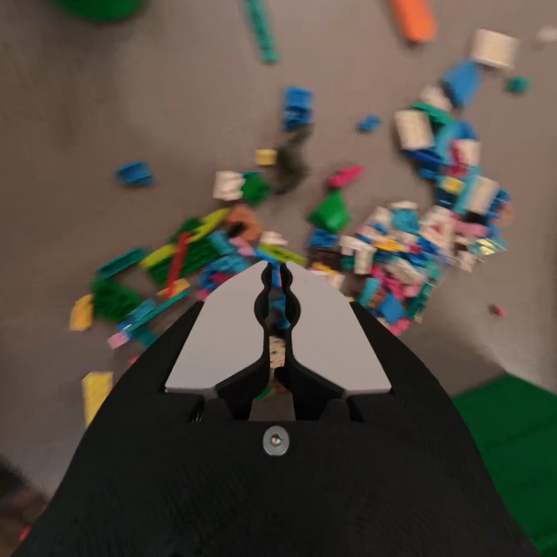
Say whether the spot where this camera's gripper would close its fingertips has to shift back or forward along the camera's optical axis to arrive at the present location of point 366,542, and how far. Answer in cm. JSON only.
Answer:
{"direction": "back", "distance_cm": 10.7}

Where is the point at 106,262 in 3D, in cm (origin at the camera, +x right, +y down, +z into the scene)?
(-11.4, -1.0, 15.5)

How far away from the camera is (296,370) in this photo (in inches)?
2.76

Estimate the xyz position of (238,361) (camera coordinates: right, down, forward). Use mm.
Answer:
(-12, 25, 72)

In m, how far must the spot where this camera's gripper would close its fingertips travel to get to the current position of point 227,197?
0.055

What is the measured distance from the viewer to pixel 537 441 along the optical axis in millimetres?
176

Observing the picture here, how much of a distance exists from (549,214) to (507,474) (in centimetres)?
20.8

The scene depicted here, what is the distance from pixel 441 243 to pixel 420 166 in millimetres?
60

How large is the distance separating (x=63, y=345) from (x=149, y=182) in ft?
0.421

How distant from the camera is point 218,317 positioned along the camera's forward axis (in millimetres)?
88

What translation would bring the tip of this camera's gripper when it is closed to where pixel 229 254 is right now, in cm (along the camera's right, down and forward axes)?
(-3.3, -0.8, 1.6)

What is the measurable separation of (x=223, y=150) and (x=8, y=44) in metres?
0.118

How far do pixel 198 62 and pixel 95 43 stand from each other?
0.179 feet

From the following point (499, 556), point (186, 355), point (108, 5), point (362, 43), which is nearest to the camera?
point (499, 556)

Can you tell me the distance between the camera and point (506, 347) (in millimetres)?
224

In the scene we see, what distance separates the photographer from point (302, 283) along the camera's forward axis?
0.348 ft

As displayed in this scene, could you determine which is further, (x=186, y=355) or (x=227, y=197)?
(x=227, y=197)

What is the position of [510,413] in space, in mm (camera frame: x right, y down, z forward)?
(200, 117, 201)

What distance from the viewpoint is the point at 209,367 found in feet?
0.228

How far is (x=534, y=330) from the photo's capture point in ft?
0.736

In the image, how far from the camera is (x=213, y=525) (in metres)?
0.039

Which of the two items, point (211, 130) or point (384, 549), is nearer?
point (384, 549)

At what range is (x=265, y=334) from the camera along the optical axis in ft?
0.265

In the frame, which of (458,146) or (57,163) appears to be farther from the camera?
(458,146)

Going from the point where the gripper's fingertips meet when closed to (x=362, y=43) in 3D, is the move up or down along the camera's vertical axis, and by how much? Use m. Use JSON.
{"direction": "up", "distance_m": 0.142}

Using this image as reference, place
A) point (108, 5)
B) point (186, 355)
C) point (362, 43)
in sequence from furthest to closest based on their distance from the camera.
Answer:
point (362, 43) → point (108, 5) → point (186, 355)

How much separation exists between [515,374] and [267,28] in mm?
358
